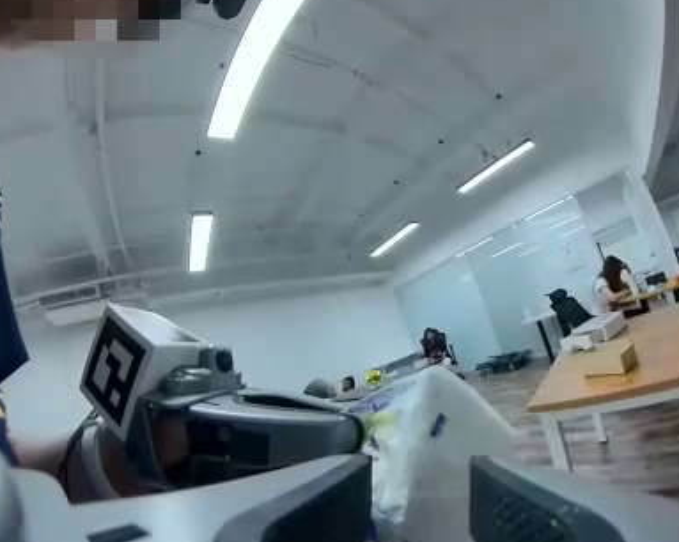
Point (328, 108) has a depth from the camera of 313 cm.
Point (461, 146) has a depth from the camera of 367 cm.
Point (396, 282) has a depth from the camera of 619 cm.
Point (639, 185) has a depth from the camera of 225 cm.
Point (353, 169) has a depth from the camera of 418 cm.
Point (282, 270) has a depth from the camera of 527 cm.
